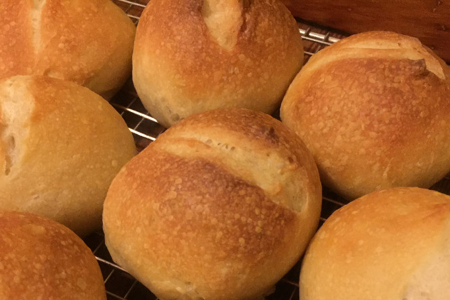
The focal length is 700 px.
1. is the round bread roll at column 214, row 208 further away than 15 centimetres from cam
Yes.
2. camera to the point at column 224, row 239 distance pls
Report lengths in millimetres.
264 millimetres.
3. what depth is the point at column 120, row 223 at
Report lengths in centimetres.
27.8 centimetres.
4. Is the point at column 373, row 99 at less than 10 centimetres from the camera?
No.
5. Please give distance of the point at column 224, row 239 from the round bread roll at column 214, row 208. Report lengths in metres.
0.013 metres.
